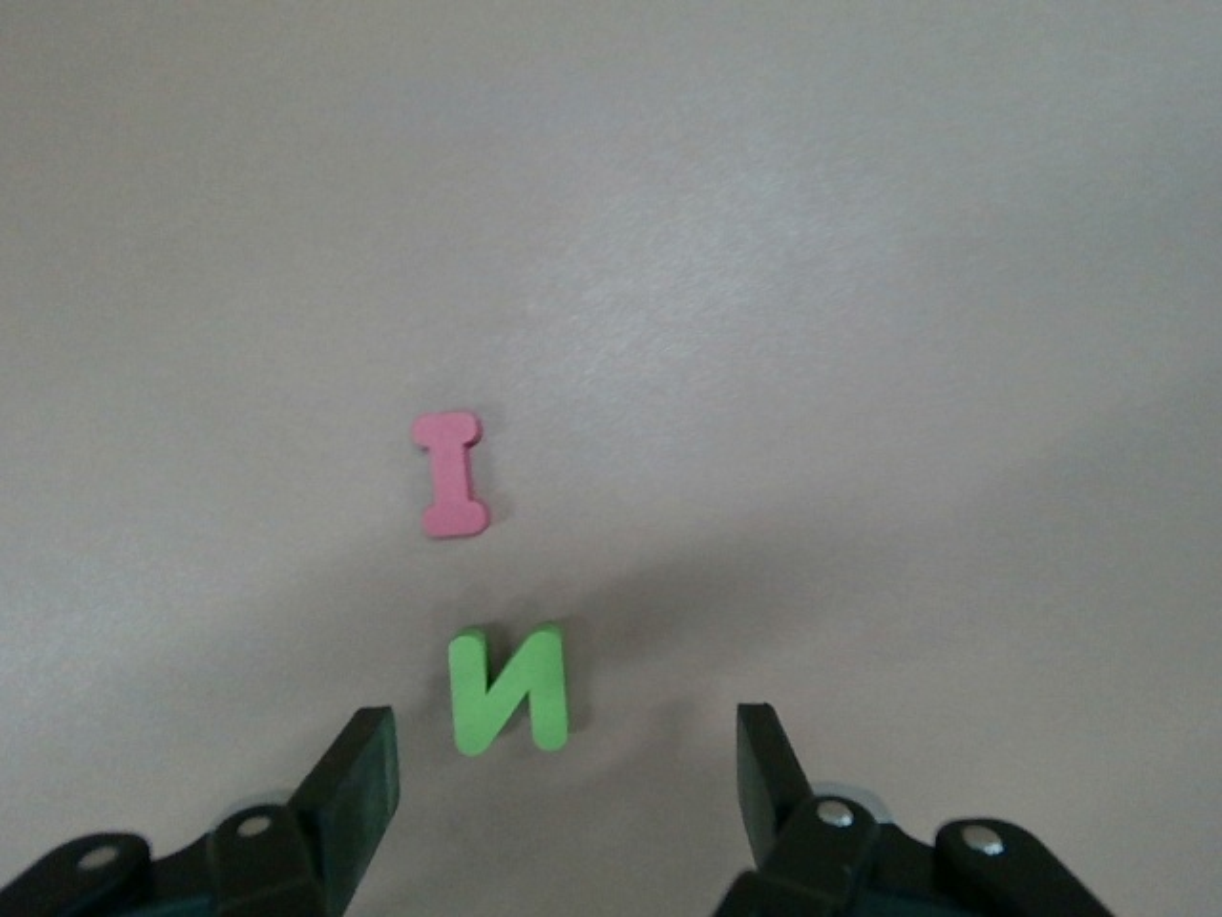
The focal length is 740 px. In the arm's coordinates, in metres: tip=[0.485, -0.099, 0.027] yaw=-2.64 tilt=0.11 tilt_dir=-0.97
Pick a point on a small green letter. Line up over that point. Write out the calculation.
Small green letter: at (531, 677)
Where the gripper would land: (575, 681)
Error right in the picture ≈ -0.011 m
Error up in the picture ≈ 0.004 m
Picture right, in the arm's axes = (cos(yaw), sin(yaw)) = (cos(-2.64), sin(-2.64)) = (-0.877, -0.481)
Picture up, in the arm's axes = (-sin(yaw), cos(yaw)) = (0.481, -0.877)
Move = error right × picture right + error up × picture up = -0.011 × (-0.877, -0.481) + 0.004 × (0.481, -0.877) = (0.012, 0.002) m
New position = tip + move = (0.485, -0.099) + (0.012, 0.002) = (0.497, -0.097) m
Length of the move = √(0.012² + 0.002²) = 0.012 m
Lined up already (within 0.02 m)? 0.012 < 0.02, so yes
